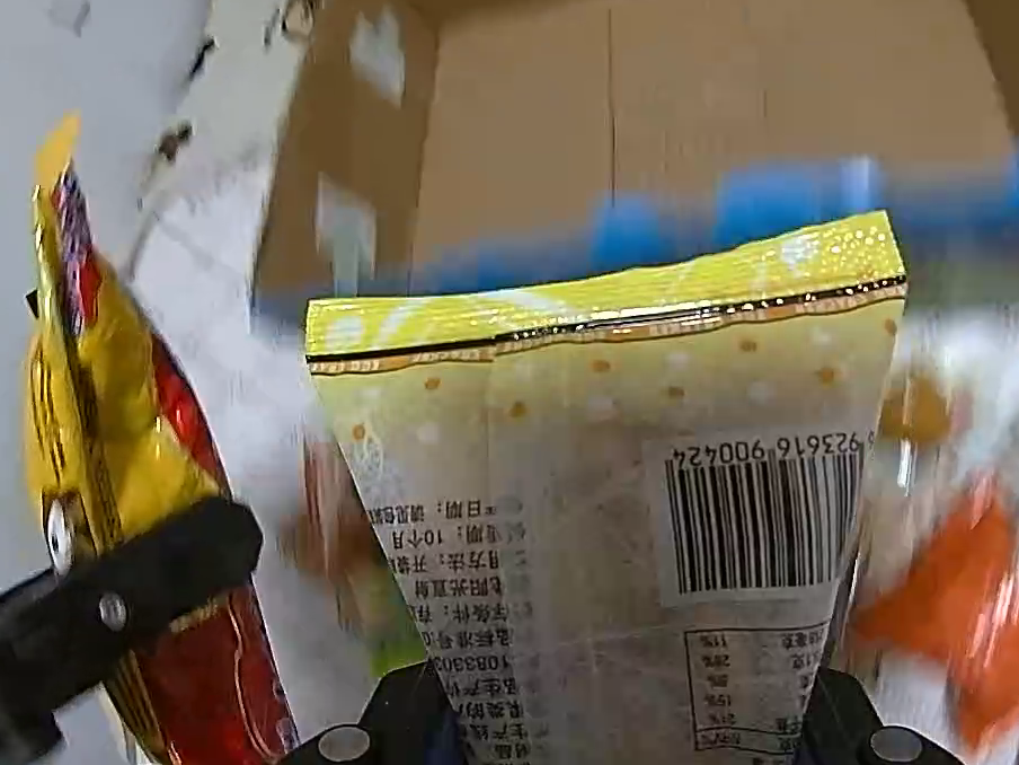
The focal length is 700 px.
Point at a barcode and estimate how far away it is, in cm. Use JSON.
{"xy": [769, 524], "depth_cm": 8.1}
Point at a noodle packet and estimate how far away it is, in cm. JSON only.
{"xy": [607, 477], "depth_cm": 8.2}
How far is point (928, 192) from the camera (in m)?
0.188
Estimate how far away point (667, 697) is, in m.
0.089
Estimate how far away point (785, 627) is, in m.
0.085
